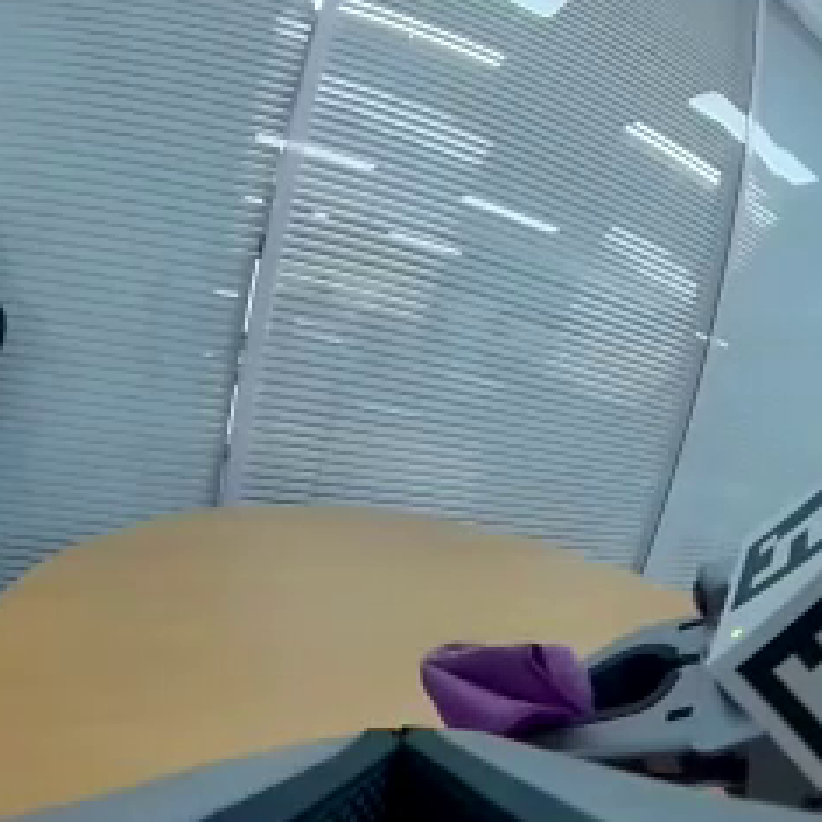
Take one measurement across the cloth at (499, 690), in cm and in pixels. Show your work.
True span ≈ 8.1 cm
Endpoints: (424, 690), (592, 690)
Span in the image = 592 - 424 = 168 px
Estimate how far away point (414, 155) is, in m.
0.95
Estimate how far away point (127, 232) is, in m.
0.84
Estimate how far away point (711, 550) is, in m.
1.50
